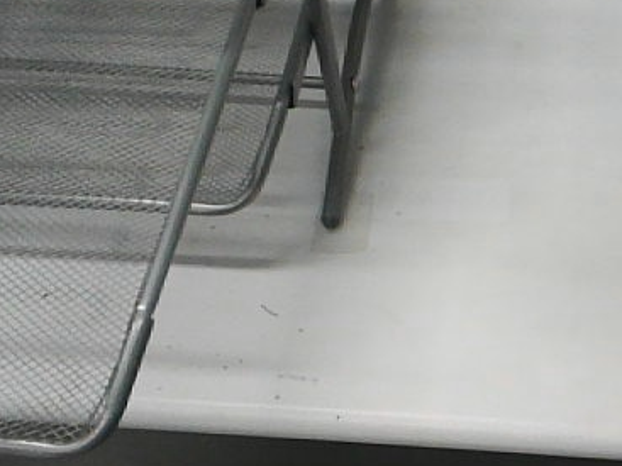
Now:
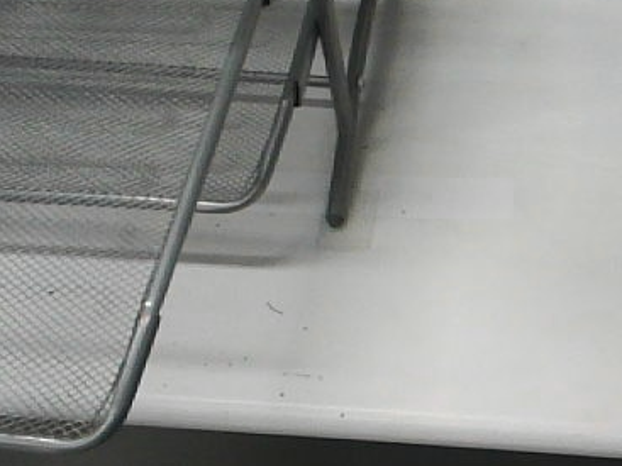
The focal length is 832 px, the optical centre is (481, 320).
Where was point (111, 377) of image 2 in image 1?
[104, 380]
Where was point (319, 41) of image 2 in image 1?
[313, 42]
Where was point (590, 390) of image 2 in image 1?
[587, 392]
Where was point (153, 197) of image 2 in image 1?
[147, 199]
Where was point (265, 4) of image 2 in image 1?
[258, 5]
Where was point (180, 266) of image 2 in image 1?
[174, 269]
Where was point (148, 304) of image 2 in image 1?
[141, 307]
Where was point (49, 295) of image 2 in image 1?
[43, 298]
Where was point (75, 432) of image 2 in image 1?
[68, 436]
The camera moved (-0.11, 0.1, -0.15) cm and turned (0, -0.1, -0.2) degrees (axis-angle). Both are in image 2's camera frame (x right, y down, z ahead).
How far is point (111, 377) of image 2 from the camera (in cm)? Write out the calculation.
In image 1: (104, 380)
Lens distortion: small
With the camera's turn undone = (104, 380) rotated by (0, 0.1, 0.2) degrees = (106, 379)
Shift in x = 106 − 111 = -5 px, too small to triangulate
Depth by eye ≈ 41.6 cm
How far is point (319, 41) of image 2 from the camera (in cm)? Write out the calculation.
In image 1: (313, 42)
Lens distortion: small
With the camera's turn undone = (313, 42) rotated by (0, 0.1, 0.2) degrees = (315, 42)
Shift in x = 315 − 319 = -4 px, too small to triangulate
Depth by eye ≈ 43.6 cm
